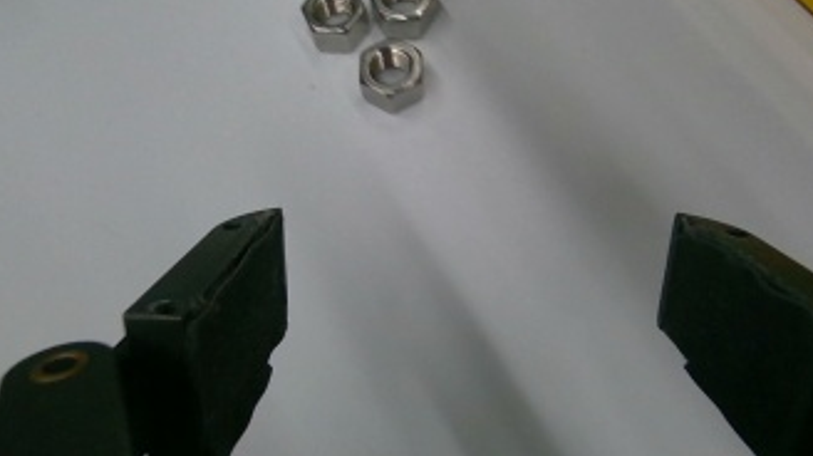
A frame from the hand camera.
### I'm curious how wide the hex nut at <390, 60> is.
0.8 inches

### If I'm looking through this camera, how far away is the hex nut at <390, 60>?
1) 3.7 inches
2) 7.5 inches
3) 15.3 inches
2) 7.5 inches

